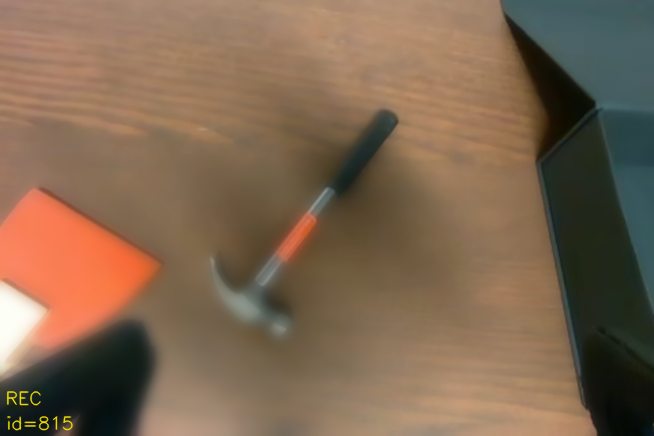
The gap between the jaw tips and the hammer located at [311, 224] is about 20.3cm.
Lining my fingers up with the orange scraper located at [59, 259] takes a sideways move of 18.6cm left.
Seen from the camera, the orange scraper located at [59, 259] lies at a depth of 26.3cm.
